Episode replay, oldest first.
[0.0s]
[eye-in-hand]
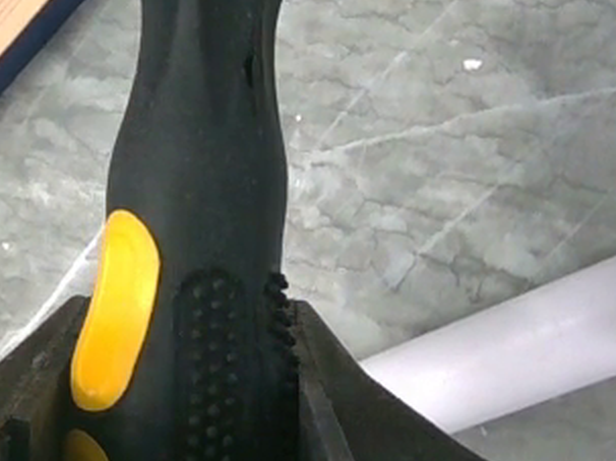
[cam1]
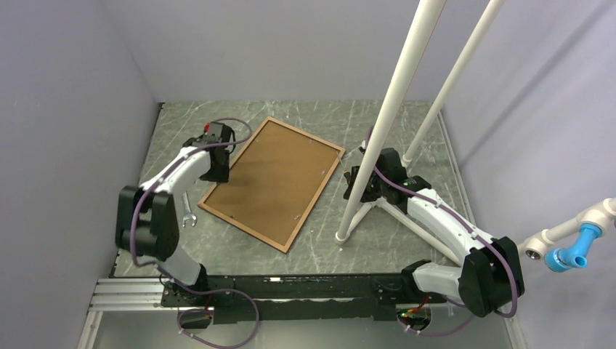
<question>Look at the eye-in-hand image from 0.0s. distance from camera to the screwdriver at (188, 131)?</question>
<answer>105 mm</answer>
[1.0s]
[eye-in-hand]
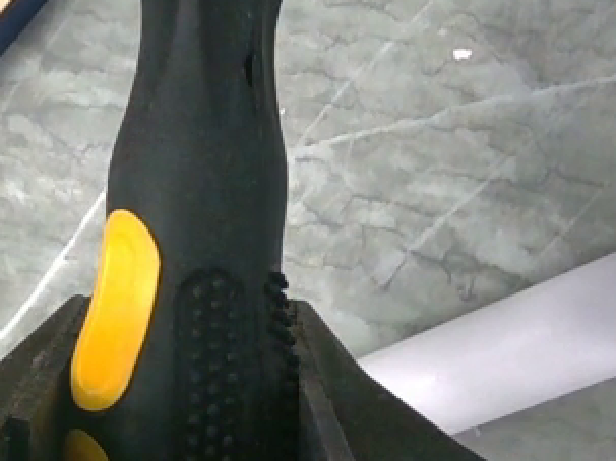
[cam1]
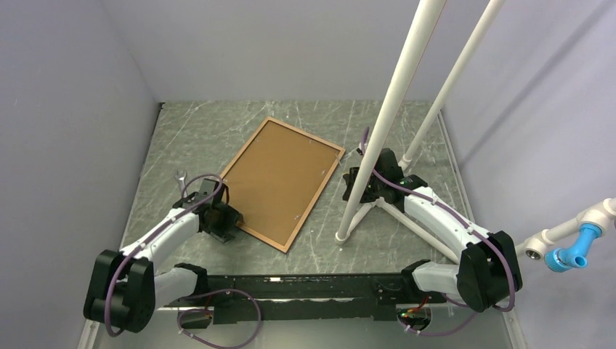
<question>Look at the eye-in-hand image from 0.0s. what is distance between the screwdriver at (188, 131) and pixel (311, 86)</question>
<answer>140 mm</answer>
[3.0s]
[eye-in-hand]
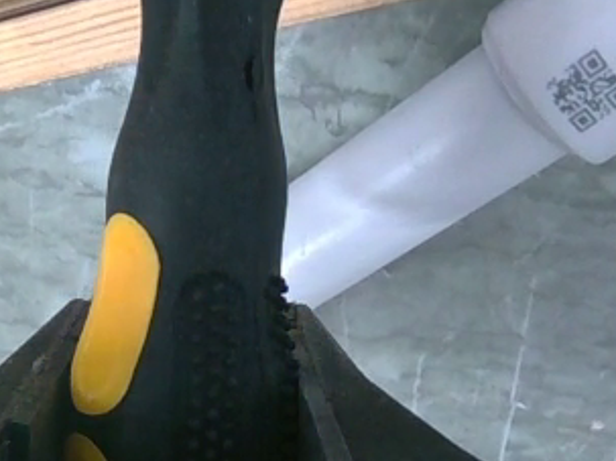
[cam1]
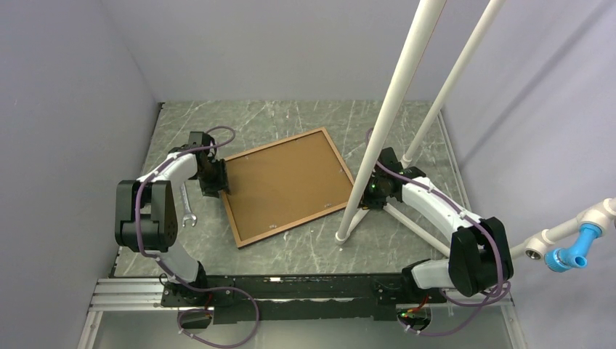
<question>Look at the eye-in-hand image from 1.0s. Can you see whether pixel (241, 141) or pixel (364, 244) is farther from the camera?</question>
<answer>Pixel (364, 244)</answer>
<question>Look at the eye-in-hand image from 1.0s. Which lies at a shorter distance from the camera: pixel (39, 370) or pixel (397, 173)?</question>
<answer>Pixel (39, 370)</answer>
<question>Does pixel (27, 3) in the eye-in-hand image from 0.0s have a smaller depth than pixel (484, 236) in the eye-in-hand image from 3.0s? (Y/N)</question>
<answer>N</answer>
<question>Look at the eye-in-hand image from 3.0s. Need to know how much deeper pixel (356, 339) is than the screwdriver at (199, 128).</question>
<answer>117 mm</answer>
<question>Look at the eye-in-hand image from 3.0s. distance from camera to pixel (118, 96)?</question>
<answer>205 mm</answer>
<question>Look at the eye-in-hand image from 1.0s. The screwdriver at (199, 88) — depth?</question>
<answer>106 mm</answer>
